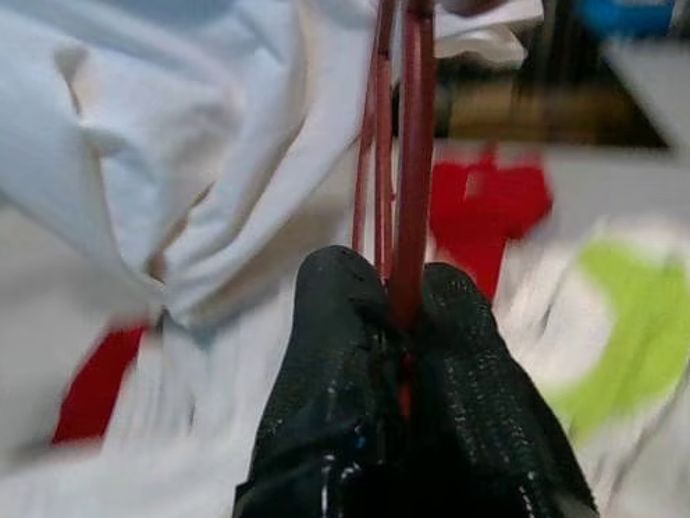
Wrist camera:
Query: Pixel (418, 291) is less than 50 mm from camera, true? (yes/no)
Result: No.
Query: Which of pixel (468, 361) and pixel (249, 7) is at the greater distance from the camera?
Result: Pixel (249, 7).
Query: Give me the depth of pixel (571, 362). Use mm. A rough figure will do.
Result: 338 mm.
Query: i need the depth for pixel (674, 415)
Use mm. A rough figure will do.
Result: 293 mm.
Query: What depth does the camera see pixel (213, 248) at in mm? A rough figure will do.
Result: 281 mm.
